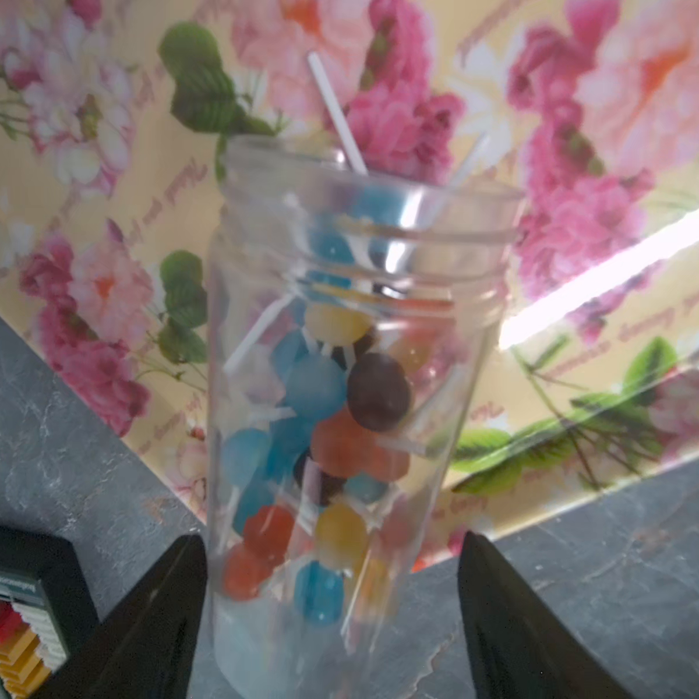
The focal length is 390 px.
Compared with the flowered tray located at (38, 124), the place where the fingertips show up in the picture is lower.
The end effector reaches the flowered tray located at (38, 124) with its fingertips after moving 8 cm left, 9 cm up and 6 cm forward.
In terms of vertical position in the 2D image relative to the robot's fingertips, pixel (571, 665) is further down.
